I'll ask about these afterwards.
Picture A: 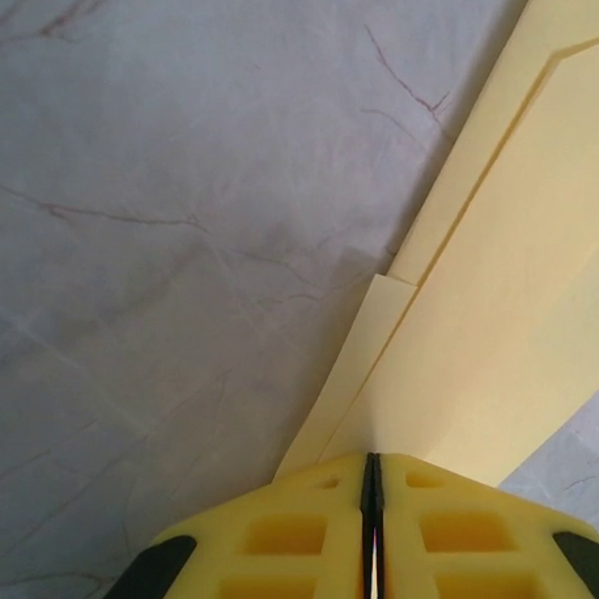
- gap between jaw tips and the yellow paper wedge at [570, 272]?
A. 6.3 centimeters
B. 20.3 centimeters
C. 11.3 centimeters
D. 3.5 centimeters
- A. 6.3 centimeters
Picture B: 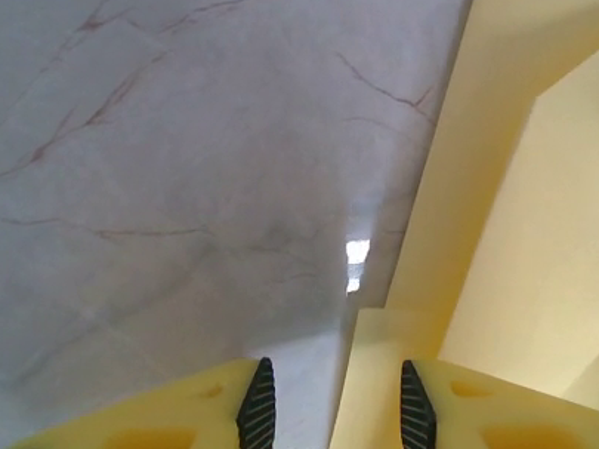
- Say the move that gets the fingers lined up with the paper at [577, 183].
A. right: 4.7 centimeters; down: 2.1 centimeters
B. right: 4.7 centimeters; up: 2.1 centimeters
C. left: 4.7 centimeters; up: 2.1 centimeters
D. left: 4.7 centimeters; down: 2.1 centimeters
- B. right: 4.7 centimeters; up: 2.1 centimeters
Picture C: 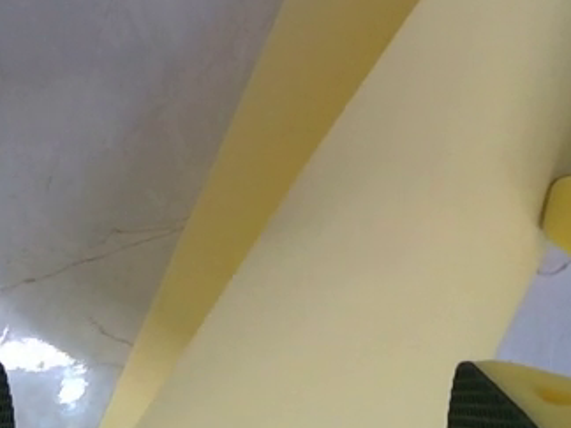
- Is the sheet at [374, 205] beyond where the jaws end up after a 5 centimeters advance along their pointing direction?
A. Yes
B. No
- A. Yes
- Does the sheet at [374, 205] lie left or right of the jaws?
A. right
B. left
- A. right
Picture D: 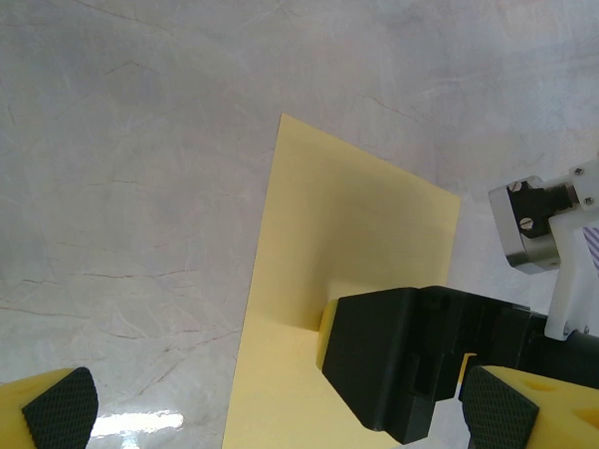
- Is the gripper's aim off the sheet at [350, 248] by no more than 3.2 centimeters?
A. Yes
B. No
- B. No
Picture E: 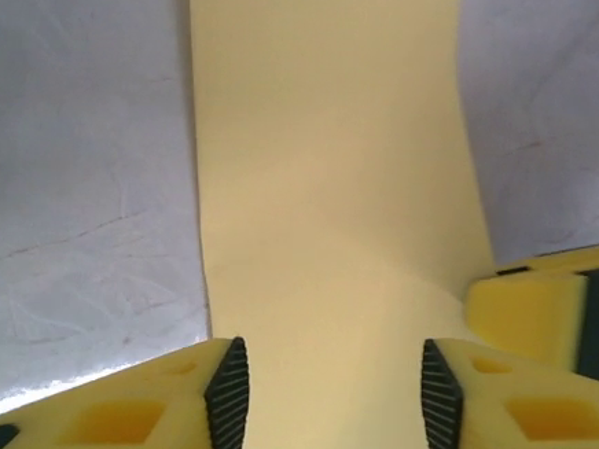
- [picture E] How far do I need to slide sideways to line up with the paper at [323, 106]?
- left: 0.2 centimeters
